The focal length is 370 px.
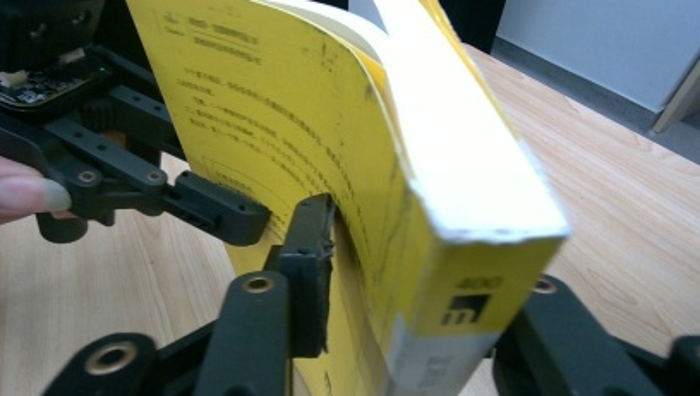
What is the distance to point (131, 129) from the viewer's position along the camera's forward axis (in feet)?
0.59

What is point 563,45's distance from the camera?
142.0cm

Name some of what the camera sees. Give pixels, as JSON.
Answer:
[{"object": "yellow cover", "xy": [283, 105]}]

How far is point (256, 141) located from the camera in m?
0.14

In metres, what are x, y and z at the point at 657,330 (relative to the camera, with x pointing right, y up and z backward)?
(0.209, -0.090, -0.253)

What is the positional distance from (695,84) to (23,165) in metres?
1.59

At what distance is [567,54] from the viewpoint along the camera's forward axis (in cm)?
142.1

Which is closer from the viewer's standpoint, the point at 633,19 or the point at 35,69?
the point at 35,69

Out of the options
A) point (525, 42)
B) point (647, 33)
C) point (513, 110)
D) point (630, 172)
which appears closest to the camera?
point (630, 172)

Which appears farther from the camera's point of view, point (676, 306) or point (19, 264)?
point (19, 264)

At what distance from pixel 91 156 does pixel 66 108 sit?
0.03 m

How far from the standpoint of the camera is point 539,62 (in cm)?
153.1

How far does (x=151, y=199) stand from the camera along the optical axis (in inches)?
5.77

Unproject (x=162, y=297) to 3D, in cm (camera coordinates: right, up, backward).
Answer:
(-14.5, -7.7, -28.5)

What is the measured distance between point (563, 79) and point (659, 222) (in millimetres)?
1381

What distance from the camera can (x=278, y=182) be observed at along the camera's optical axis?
146mm

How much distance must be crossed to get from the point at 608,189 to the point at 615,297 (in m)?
0.12

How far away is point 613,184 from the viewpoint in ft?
1.13
